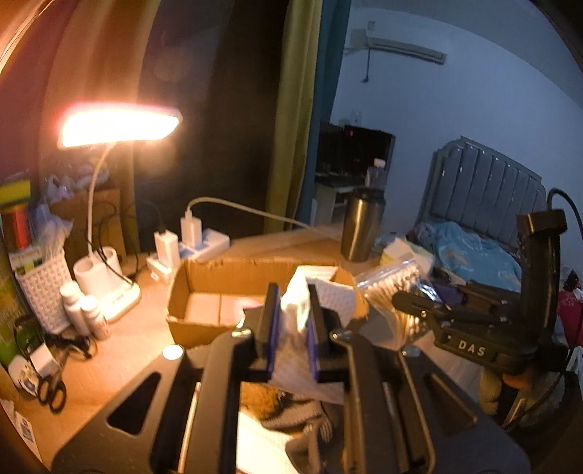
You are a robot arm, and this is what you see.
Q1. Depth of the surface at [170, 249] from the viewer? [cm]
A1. Close to 34 centimetres.

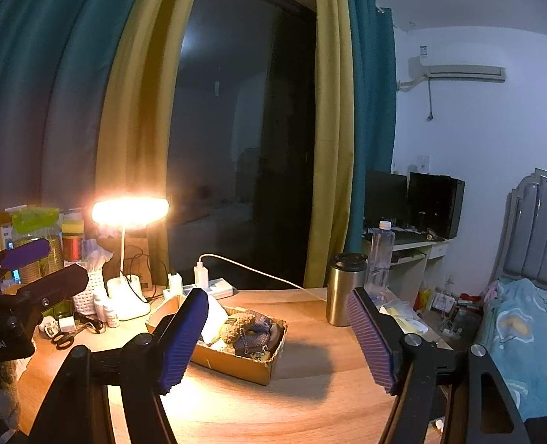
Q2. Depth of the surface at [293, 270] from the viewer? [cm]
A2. Close to 123 centimetres.

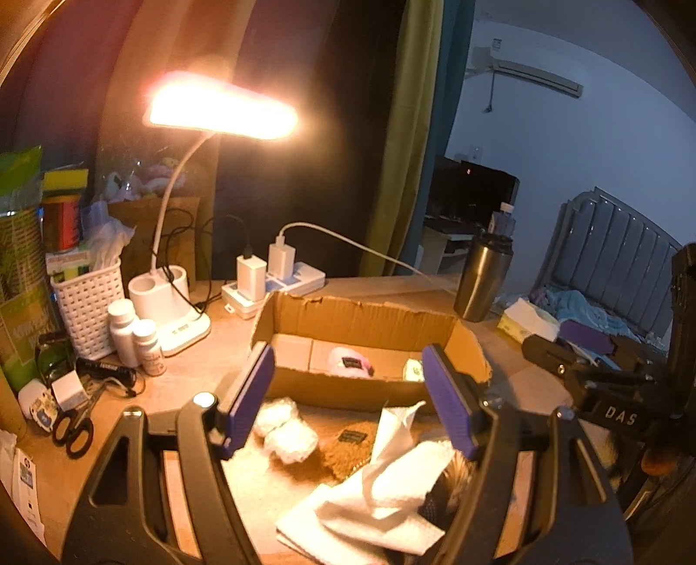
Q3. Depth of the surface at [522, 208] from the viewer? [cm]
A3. Close to 170 centimetres.

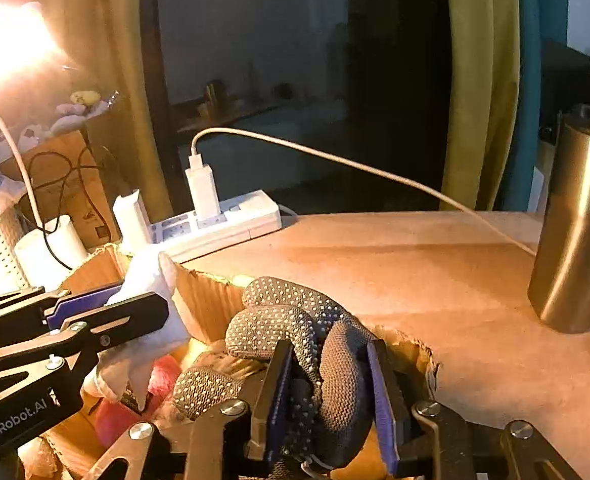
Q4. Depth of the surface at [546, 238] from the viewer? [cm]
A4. Close to 17 centimetres.

